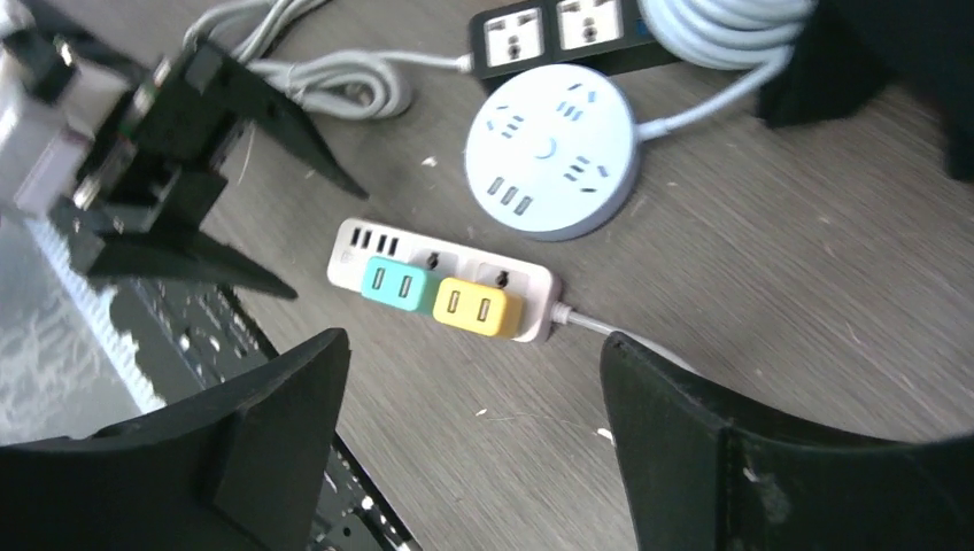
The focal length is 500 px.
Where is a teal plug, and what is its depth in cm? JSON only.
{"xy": [400, 286], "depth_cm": 28.1}
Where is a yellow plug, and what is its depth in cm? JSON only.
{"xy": [474, 307], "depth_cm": 26.6}
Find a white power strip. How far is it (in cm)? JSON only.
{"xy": [366, 238], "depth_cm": 34.6}
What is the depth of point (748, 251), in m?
0.30
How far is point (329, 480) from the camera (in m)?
0.37
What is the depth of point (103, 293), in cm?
45.5
